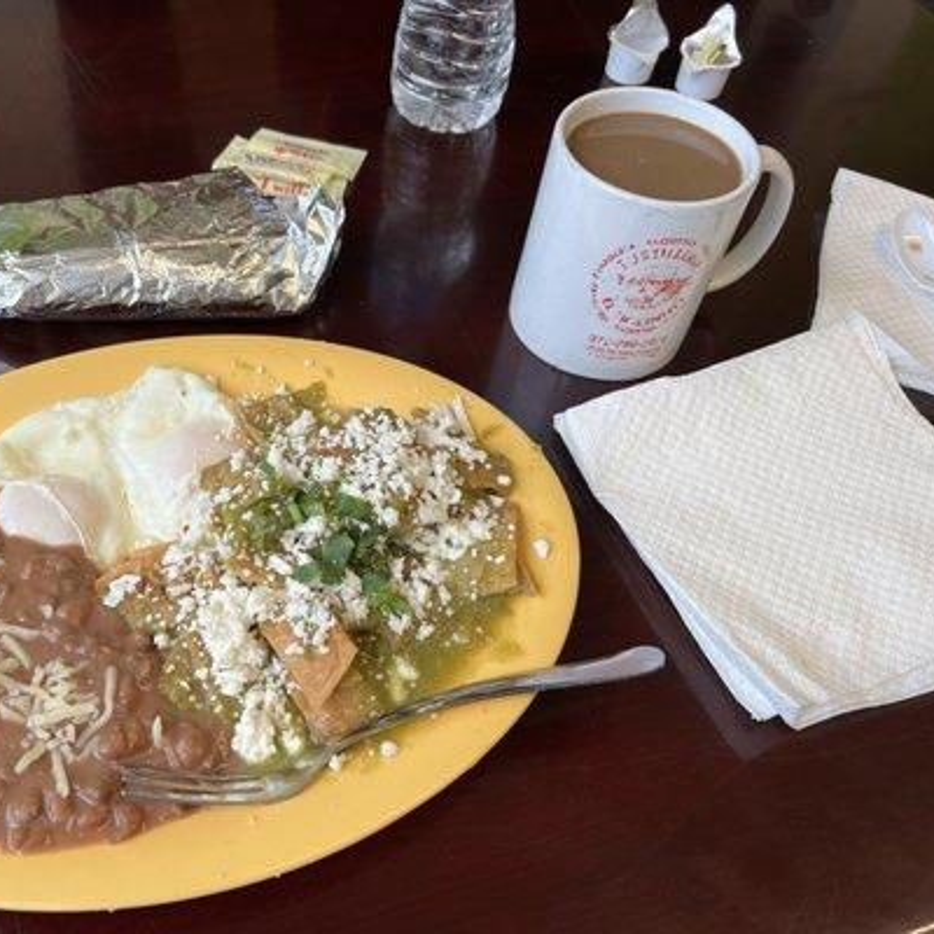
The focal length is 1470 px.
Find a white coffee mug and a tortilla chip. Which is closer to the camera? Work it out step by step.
White coffee mug: at (633, 246), depth ≈ 53.0 cm
Tortilla chip: at (311, 659), depth ≈ 47.9 cm
Compare the depths: 47.9 < 53.0
Answer: tortilla chip
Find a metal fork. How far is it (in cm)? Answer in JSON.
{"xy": [379, 725], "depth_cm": 47.3}
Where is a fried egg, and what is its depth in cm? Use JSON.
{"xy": [108, 463], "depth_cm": 53.9}
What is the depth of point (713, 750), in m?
0.494
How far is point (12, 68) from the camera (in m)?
0.728
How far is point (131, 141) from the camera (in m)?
0.689
